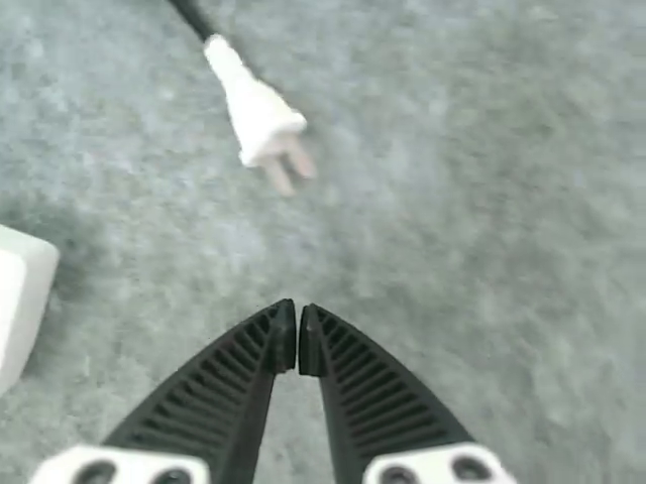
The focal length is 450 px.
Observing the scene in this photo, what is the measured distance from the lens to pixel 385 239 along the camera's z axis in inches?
6.41

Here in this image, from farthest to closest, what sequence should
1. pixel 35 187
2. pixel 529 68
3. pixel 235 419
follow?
pixel 529 68, pixel 35 187, pixel 235 419

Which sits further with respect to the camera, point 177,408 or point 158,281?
point 158,281

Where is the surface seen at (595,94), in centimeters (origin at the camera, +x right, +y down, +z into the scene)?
(9.9, -5.6, 17.2)

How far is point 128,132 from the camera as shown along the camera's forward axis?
148 mm

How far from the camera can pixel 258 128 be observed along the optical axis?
155 mm

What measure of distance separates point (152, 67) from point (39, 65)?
1.35 inches

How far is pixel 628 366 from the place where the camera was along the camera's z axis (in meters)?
0.180

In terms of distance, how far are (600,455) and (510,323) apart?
0.222 feet

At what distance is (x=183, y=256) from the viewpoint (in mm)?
152

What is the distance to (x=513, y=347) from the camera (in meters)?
0.172

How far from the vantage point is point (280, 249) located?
0.157 m

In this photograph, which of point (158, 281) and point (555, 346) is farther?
point (555, 346)

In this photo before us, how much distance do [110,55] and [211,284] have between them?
3.17 inches

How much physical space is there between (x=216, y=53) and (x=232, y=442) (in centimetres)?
12.2

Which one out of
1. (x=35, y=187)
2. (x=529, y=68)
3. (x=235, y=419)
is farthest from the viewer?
(x=529, y=68)

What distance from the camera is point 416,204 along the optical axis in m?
0.164

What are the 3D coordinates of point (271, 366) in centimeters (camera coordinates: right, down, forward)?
(-1.5, 3.1, 11.2)

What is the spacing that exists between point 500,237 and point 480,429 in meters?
0.072

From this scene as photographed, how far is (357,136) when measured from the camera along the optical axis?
0.160 meters

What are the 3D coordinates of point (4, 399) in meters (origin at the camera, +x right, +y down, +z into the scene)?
(-0.106, 0.051, 0.146)

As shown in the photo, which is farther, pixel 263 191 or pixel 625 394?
pixel 625 394

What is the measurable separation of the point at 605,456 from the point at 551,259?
0.083m
